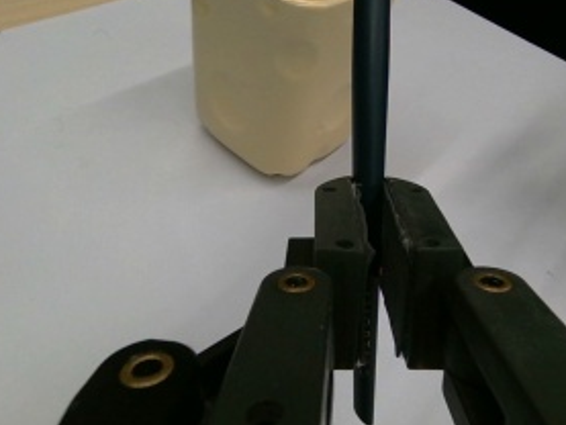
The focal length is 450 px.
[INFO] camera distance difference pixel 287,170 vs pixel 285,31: 6.4 centimetres
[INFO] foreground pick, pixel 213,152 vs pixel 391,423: pixel 391,423
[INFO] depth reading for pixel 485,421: 6.1 centimetres
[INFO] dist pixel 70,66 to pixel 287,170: 17.1 centimetres
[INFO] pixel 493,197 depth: 28.1 centimetres
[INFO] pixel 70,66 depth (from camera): 31.6 centimetres
